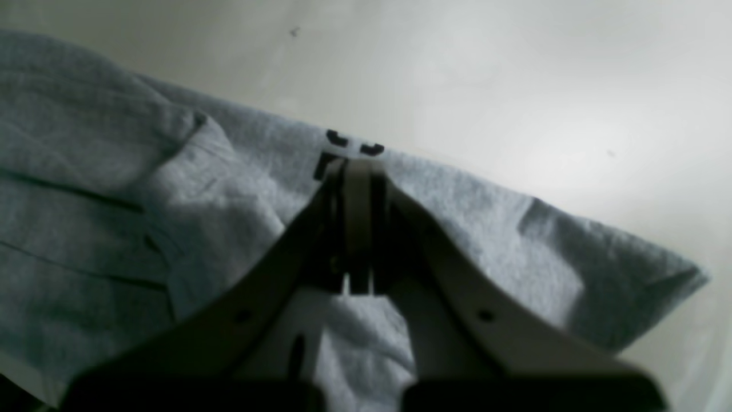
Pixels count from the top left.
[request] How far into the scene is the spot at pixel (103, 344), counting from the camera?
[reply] About 17.0 cm
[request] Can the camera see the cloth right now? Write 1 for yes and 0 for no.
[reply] 1
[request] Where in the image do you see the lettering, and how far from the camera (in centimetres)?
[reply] (372, 150), 19.2 cm
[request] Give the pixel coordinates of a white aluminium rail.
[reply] No white aluminium rail in this image
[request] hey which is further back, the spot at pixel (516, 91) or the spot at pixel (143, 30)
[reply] The spot at pixel (516, 91)
